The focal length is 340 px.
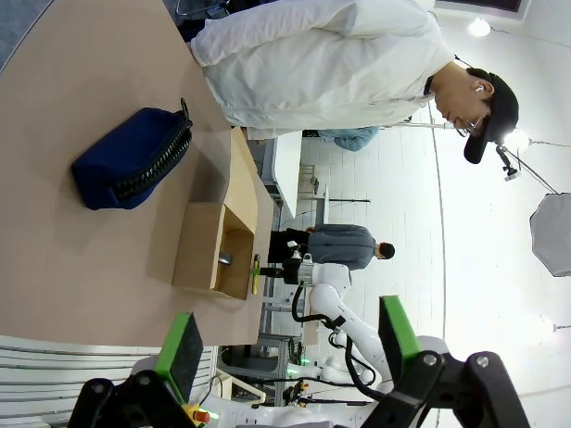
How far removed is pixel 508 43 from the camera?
4.47 metres

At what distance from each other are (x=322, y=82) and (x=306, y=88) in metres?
0.04

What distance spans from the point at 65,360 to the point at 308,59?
31.64 inches

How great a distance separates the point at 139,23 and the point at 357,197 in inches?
178.91

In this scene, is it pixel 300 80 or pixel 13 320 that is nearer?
pixel 13 320

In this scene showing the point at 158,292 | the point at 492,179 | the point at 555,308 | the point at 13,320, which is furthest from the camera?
the point at 492,179

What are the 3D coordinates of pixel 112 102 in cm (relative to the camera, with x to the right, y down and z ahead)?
(-26.0, -16.8, 44.0)

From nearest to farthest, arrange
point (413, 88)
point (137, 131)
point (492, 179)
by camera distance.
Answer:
point (137, 131), point (413, 88), point (492, 179)

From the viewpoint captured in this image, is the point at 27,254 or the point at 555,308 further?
the point at 555,308

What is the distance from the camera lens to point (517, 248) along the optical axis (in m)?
3.92

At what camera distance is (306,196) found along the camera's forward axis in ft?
15.99

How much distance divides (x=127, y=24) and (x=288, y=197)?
52.04 inches

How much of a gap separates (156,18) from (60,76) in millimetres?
267

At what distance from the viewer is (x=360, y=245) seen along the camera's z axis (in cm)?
314.0

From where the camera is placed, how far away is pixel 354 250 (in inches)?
123.84

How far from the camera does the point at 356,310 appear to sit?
4222 millimetres

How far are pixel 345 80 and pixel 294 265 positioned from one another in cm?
66.3

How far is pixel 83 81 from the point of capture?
0.37 meters

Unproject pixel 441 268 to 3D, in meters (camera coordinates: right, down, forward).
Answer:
(2.108, 0.729, 4.162)

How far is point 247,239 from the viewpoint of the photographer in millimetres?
901

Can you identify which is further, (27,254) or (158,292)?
(158,292)

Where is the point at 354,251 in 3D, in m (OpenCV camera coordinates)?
(0.659, 0.358, 3.146)

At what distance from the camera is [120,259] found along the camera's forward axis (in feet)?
1.58
